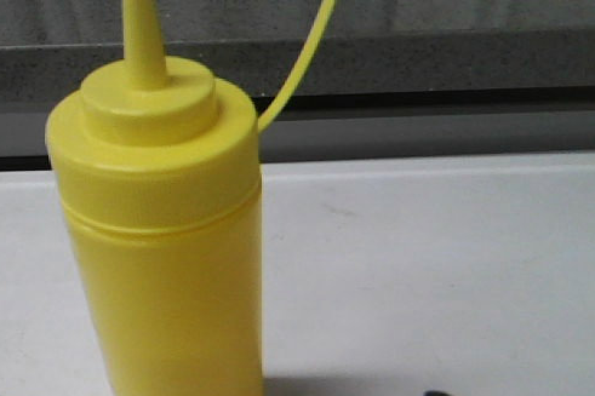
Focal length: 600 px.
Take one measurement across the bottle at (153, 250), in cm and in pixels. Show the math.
True size: about 6.1 cm
Endpoints: (79, 269), (260, 223)
Size in the image = sqrt((260 - 79)^2 + (269 - 223)^2) = 187 px
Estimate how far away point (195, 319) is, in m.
0.197
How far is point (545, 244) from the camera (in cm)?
38.4
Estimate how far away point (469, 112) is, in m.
0.450
